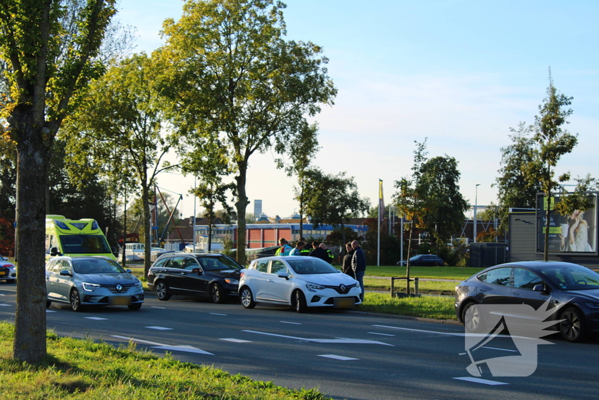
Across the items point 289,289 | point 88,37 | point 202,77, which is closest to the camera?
point 88,37

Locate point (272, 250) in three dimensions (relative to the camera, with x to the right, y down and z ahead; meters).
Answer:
(-2.43, 4.54, 58.31)

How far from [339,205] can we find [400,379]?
157 ft

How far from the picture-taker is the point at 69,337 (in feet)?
38.4

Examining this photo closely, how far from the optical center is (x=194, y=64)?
25750mm

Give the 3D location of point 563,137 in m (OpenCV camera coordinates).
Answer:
(8.86, -2.10, 21.97)

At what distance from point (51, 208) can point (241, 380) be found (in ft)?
171

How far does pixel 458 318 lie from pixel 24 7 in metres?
9.93

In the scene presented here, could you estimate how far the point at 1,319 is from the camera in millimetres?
15148

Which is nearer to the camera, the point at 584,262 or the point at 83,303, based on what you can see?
the point at 83,303

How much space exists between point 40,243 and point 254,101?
18893 mm

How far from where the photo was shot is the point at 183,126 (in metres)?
27.0

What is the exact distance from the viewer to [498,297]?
12.6 meters

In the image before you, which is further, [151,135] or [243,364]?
[151,135]

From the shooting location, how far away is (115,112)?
27.7 m

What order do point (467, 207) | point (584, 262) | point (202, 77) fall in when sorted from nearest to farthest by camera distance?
point (202, 77)
point (584, 262)
point (467, 207)

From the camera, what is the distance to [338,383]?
796cm

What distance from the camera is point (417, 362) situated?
961cm

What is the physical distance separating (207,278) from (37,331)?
1311 centimetres

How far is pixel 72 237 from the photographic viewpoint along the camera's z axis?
26.3 meters

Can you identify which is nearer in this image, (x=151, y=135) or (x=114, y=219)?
(x=151, y=135)

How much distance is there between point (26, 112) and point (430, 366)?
635 centimetres

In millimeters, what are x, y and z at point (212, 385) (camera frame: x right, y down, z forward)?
(-928, 1969, 6938)
